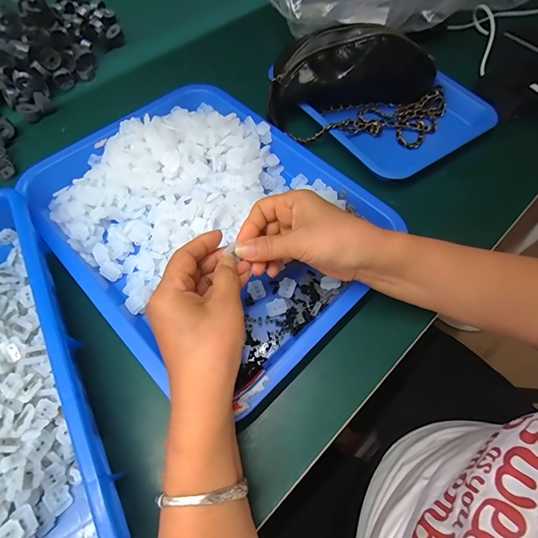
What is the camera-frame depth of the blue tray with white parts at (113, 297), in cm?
38.6
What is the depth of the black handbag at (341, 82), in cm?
45.3
